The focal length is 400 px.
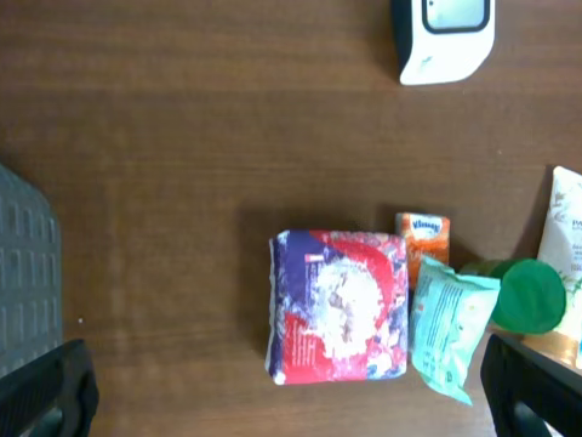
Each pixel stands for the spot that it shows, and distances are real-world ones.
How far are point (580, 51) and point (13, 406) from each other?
63.1cm

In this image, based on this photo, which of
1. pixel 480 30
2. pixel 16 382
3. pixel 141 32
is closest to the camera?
pixel 16 382

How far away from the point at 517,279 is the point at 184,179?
329 mm

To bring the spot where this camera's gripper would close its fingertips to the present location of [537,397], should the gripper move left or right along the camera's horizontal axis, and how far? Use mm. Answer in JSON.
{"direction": "right", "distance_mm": 47}

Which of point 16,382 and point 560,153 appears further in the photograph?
point 560,153

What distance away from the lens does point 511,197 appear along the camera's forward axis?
1.466 ft

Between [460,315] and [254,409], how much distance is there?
0.21 m

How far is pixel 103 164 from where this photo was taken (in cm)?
39.7

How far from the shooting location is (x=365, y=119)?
0.44 metres

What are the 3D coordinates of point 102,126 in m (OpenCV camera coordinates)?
(-0.193, -0.094, 0.402)

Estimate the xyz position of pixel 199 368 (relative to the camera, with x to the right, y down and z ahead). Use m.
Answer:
(-0.089, 0.146, 0.383)

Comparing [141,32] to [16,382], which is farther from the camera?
[141,32]

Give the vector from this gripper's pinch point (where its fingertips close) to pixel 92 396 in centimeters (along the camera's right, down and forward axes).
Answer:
(-4.9, 1.1, 0.3)

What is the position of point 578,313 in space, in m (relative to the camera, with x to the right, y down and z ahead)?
(0.291, 0.096, 0.392)

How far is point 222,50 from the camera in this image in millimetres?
428

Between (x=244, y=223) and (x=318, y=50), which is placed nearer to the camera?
(x=244, y=223)

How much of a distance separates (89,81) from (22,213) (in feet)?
0.55

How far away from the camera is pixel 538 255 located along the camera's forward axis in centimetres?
43.8

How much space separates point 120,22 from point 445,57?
1.126 feet

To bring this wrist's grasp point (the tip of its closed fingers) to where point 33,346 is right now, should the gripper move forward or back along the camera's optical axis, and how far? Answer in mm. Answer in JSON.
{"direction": "forward", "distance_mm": 210}

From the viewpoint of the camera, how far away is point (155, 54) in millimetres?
419

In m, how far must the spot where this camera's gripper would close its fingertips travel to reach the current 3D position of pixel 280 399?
0.33

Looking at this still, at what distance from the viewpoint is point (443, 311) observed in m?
0.35

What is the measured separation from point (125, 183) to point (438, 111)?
35.2 cm

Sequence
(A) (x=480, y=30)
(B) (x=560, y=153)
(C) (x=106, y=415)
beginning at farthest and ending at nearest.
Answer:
1. (B) (x=560, y=153)
2. (A) (x=480, y=30)
3. (C) (x=106, y=415)

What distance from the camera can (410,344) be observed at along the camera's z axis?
384mm

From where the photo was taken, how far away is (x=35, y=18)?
16.07 inches
